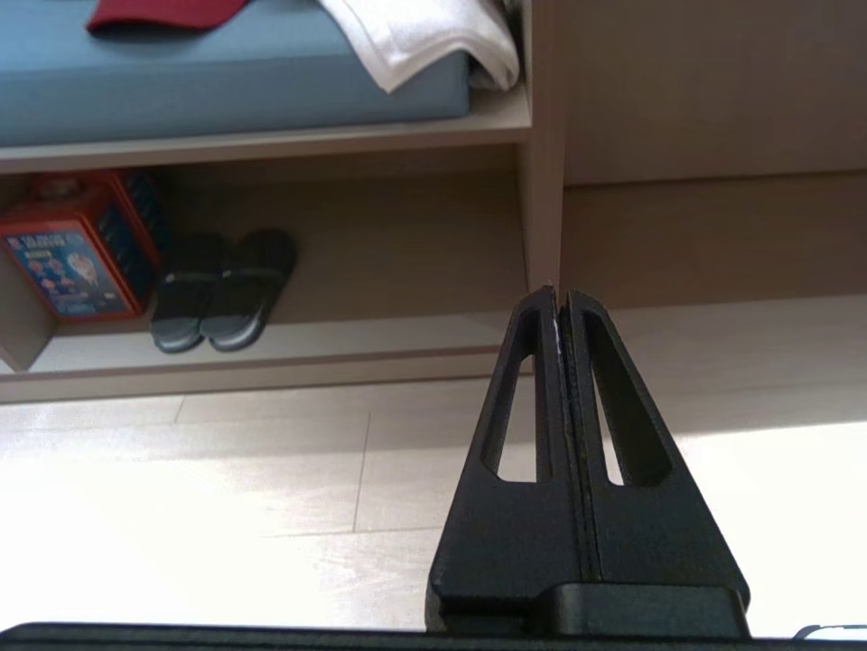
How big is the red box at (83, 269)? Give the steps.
True span ≈ 19.7 cm
Opposite edges: (46, 199), (109, 318)
Apparent span = √((109 − 46)² + (318 − 199)²) = 135 px
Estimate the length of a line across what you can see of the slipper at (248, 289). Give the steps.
True span ≈ 10.3 cm
Opposite edges: (221, 276), (275, 303)
Apparent span = √((275 − 221)² + (303 − 276)²) = 60 px
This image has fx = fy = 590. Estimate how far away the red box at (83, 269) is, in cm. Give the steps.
Depth = focal length × true span / apparent span = 590 × 19.7 / 135 = 86.1 cm
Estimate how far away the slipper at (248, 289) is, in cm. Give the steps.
Depth = focal length × true span / apparent span = 590 × 10.3 / 60 = 101.3 cm
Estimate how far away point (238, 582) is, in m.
0.739
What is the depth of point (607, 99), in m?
1.169
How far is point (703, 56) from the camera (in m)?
1.120
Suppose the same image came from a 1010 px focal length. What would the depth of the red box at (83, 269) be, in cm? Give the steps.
Depth = focal length × true span / apparent span = 1010 × 19.7 / 135 = 147.4 cm
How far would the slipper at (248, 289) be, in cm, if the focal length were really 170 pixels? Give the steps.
Depth = focal length × true span / apparent span = 170 × 10.3 / 60 = 29.2 cm
